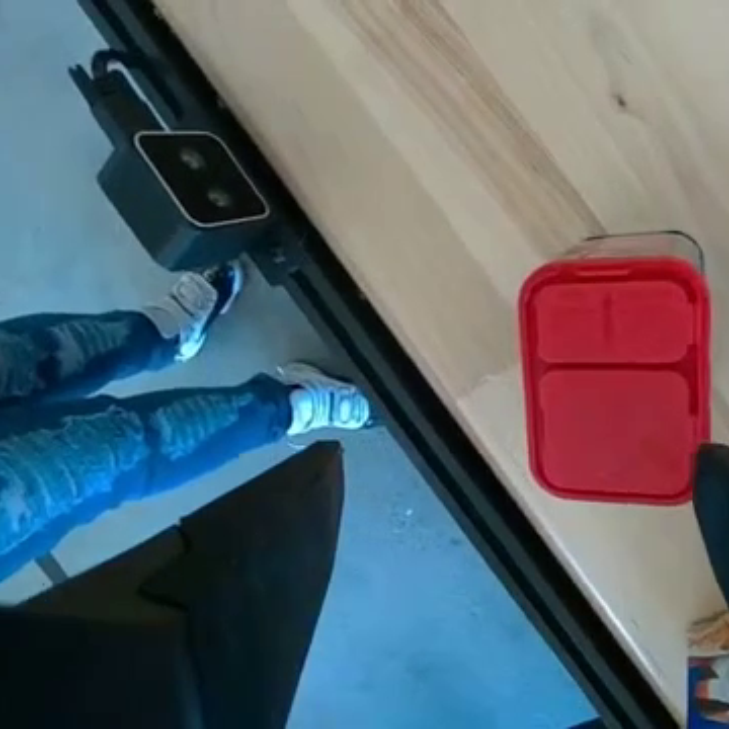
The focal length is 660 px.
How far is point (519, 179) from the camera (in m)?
0.244
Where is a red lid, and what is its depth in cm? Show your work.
Pixel: (612, 310)
Edge pixels: (613, 260), (617, 501)
Apparent span = √((617 - 613)² + (501 - 260)²) = 241 px
Actual span ≈ 6.4 cm
Distance = focal length × actual span / apparent span = 660 × 6.4 / 241 = 17.5 cm
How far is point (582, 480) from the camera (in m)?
0.178
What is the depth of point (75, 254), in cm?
143.6
